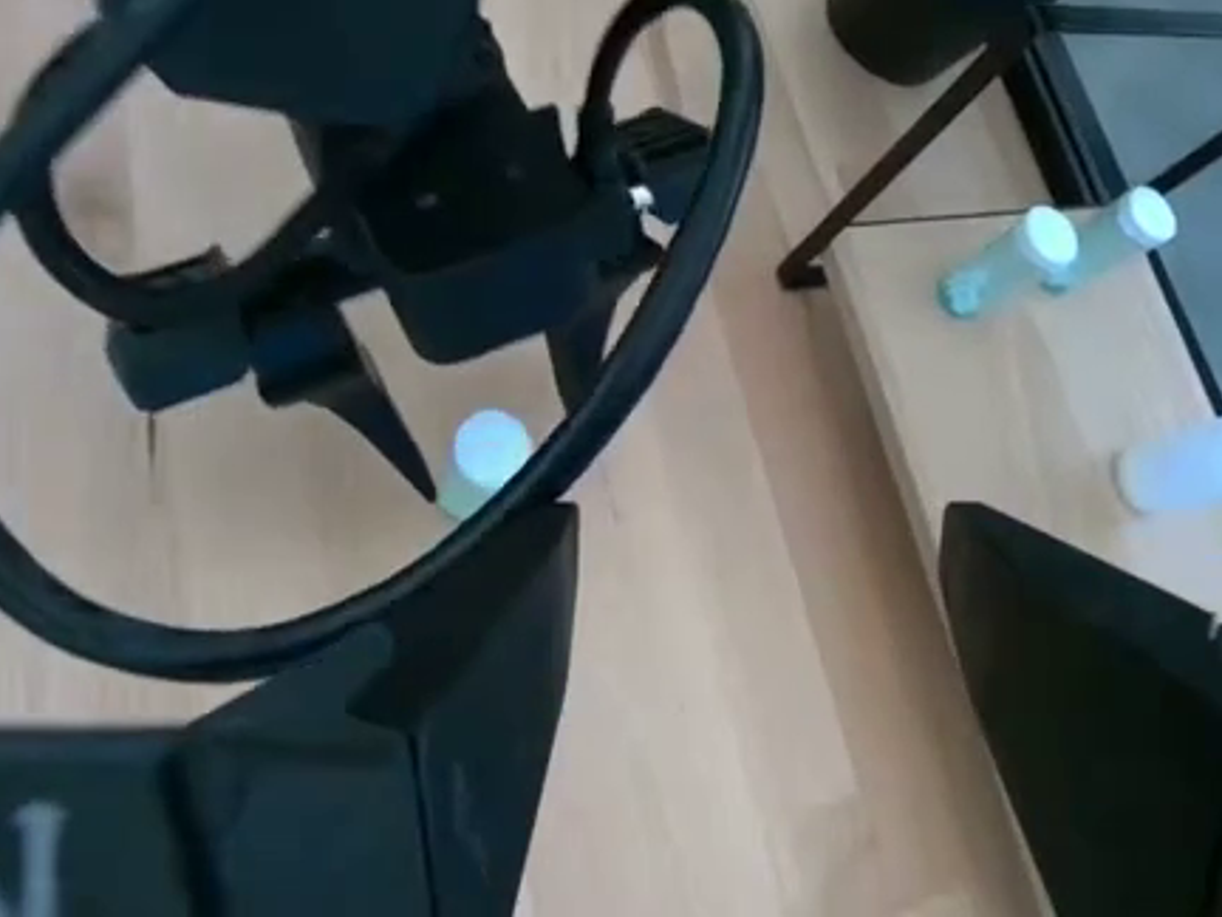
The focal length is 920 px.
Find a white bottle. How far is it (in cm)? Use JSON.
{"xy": [1031, 253], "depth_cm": 37.5}
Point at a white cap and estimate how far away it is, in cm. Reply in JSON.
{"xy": [1144, 210], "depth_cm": 40.4}
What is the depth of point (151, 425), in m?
0.33
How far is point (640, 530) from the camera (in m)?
0.38
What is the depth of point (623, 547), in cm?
37.6
